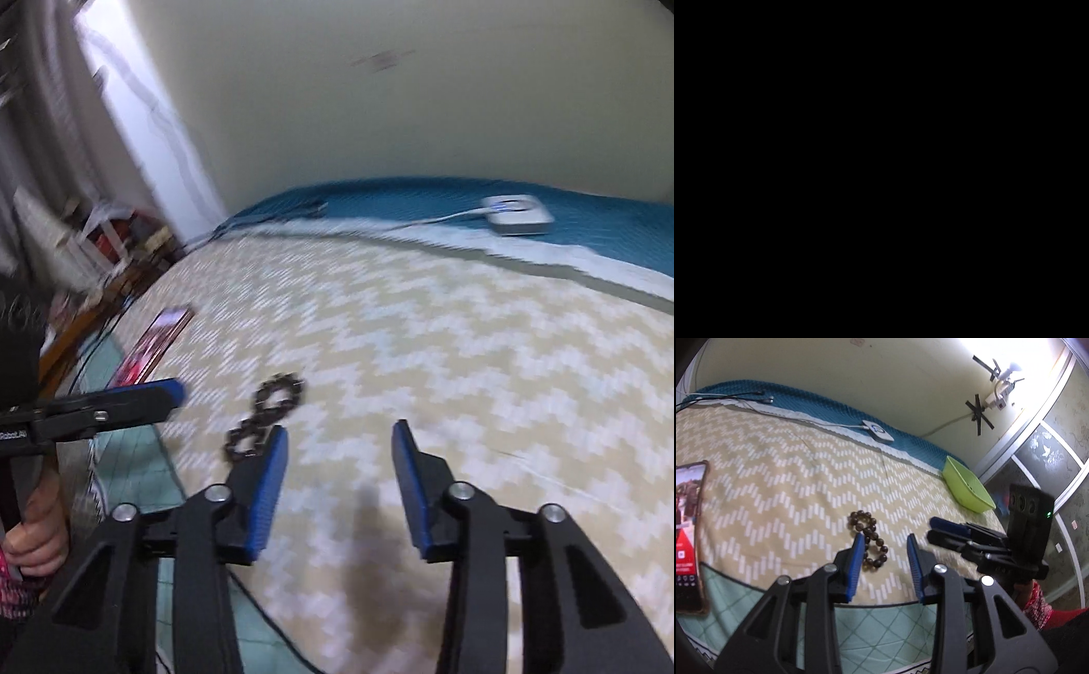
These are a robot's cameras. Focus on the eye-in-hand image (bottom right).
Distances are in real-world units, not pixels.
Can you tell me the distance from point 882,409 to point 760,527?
0.446 metres

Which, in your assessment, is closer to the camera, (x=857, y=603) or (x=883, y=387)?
(x=857, y=603)

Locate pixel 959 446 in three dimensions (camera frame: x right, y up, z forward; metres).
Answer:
(0.324, 0.237, 0.600)

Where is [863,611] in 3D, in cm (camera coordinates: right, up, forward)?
(-1.9, -9.9, 11.8)

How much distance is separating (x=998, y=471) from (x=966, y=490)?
52.1cm

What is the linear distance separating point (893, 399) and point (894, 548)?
0.421m

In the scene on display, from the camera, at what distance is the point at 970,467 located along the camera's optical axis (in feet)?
2.373

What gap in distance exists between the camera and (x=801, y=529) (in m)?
0.137

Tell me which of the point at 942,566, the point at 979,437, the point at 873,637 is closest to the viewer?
the point at 942,566

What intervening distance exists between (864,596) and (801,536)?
81mm

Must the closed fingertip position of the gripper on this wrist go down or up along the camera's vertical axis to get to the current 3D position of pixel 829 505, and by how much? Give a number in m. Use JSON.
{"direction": "up", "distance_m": 0.030}

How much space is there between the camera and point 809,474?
18.5 cm

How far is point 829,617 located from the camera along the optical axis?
0.046m

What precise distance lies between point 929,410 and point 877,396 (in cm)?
17.9

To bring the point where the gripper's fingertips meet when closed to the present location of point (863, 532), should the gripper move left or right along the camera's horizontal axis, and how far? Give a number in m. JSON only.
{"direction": "left", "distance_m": 0.022}

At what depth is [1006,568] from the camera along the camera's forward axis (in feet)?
0.338

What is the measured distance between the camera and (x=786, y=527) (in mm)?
129

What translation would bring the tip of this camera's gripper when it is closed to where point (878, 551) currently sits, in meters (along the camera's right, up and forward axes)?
(-0.006, -0.020, 0.039)

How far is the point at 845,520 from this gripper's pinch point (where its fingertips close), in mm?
62

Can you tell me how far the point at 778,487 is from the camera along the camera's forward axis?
147mm

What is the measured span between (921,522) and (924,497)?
68 mm

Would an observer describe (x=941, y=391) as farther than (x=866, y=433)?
Yes

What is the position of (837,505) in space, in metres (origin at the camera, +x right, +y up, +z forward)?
(-0.055, -0.004, 0.179)

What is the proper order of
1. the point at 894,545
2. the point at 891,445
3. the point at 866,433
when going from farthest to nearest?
the point at 891,445 → the point at 866,433 → the point at 894,545

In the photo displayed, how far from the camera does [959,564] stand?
22.6 cm

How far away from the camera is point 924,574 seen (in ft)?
0.245

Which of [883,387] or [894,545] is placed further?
[883,387]
